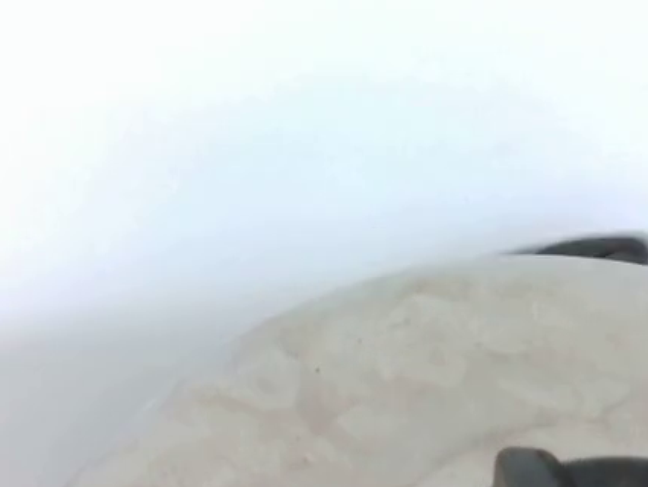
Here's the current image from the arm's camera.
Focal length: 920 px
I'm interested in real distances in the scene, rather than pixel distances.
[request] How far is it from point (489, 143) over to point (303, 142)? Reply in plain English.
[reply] My estimate is 3.3 inches.
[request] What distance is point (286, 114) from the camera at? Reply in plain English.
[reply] Estimated at 14.7 inches.
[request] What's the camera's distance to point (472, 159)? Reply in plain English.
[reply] I'd say 16.0 inches.
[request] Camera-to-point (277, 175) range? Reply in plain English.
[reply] Maybe 15.2 inches.
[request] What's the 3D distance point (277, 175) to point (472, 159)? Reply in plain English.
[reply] That's roughly 3.4 inches.
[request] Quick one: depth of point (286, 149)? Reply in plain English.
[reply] 15.0 inches or so.
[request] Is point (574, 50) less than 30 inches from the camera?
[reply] yes
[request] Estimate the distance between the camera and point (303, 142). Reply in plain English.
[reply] The camera is 15.0 inches from point (303, 142).
